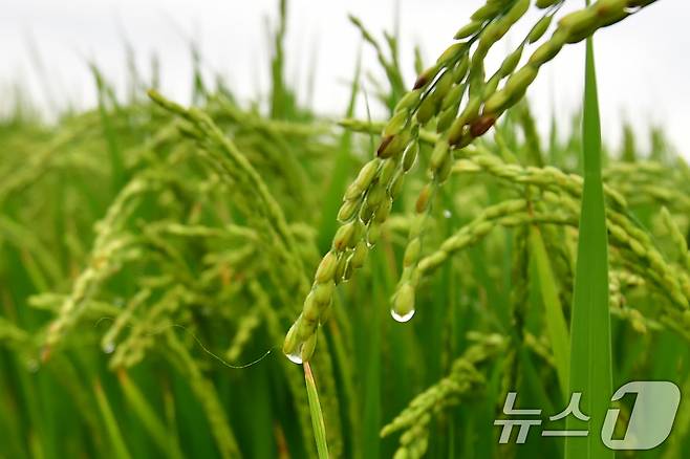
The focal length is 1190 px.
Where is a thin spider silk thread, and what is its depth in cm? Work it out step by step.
Pixel: (200, 344)
Edges: (95, 321), (263, 358)
Apparent size = √((263 - 95)² + (358 - 321)²) = 172 px
Actual size ≈ 4.4 cm
Distance from the camera = focal length × actual size / apparent size = 1190 × 4.4 / 172 = 30.4 cm
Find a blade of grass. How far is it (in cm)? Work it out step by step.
Pixel: (551, 308)
Edges: (534, 226), (565, 394)
Apparent size = √((565 - 534)² + (394 - 226)²) = 171 px
Actual size ≈ 5.3 cm
Distance from the camera = focal length × actual size / apparent size = 1190 × 5.3 / 171 = 36.9 cm
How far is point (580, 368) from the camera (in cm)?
29.5
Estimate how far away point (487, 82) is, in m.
0.25
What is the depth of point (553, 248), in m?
0.39
